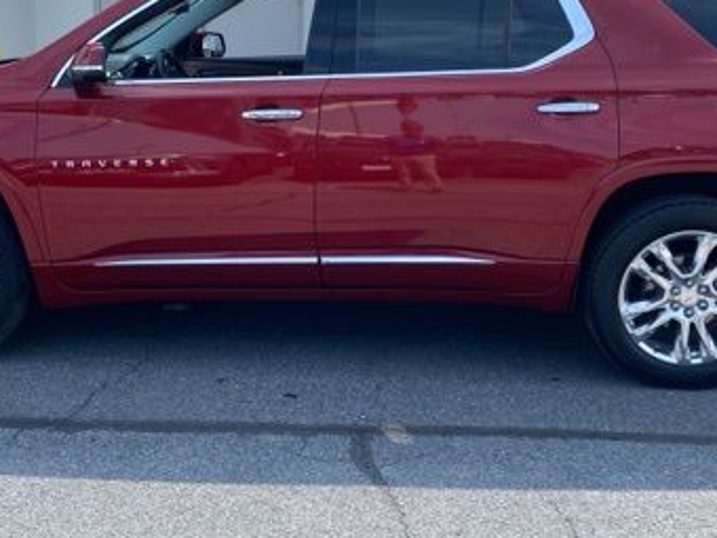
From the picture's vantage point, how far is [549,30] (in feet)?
18.2

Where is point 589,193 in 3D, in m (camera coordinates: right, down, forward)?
(1.01, -0.33, 5.47)

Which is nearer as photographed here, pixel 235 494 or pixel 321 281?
pixel 235 494

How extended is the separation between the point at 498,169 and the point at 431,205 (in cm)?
34

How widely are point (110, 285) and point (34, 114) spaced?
2.77 ft

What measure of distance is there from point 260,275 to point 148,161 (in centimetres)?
72

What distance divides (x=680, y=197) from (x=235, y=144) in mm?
1993

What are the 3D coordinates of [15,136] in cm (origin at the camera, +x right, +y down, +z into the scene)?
(-153, -59, 554)

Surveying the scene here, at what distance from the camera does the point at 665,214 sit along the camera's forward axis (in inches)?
216

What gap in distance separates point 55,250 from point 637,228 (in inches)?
103

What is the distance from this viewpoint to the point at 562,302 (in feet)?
18.7

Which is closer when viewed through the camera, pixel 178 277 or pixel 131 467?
pixel 131 467

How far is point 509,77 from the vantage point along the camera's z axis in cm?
547

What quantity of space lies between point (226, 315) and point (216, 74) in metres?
1.47

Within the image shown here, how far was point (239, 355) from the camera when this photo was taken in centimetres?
613

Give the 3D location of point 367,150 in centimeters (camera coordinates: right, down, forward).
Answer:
(4, -52, 548)

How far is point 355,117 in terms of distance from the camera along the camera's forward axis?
5472mm

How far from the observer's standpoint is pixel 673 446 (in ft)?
16.5

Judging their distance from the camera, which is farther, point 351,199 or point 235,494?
point 351,199

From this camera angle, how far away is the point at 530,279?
5.63 metres

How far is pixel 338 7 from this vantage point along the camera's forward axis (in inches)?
222
